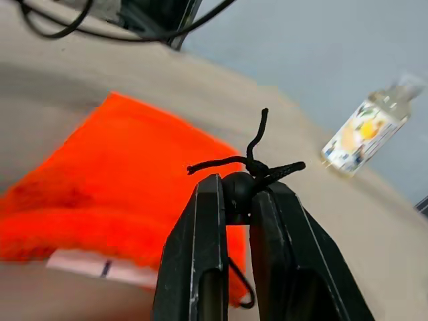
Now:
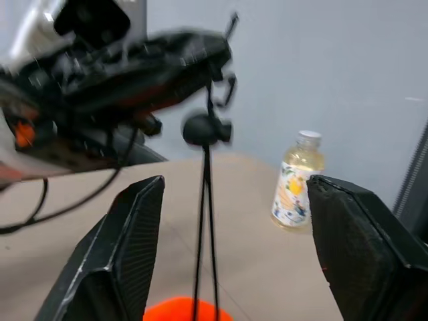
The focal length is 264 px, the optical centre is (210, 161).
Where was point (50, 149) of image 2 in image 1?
moved
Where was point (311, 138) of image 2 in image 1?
[413, 85]
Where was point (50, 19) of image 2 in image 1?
out of view
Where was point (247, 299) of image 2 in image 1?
hidden
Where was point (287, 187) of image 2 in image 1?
[358, 129]
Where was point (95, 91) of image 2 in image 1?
moved
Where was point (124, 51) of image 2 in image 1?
moved
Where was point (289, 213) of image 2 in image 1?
[346, 156]
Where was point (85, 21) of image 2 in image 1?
out of view
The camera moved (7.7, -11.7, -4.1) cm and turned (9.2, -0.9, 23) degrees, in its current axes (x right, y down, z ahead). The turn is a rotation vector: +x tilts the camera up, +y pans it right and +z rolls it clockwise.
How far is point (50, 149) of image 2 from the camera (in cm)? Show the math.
Match in image 1: it moved, so can't triangulate
Estimated depth ≈ 12.1 cm
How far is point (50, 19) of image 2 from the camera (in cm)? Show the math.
Match in image 1: out of view, so can't triangulate
Estimated depth ≈ 14.2 cm
